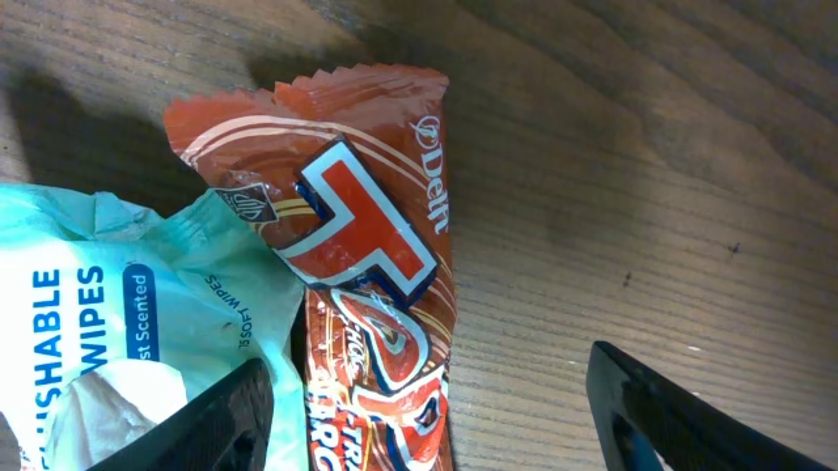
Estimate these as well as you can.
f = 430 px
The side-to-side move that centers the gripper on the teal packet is 2.1 inches left.
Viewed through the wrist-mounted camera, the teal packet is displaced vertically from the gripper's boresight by 1.1 inches up.
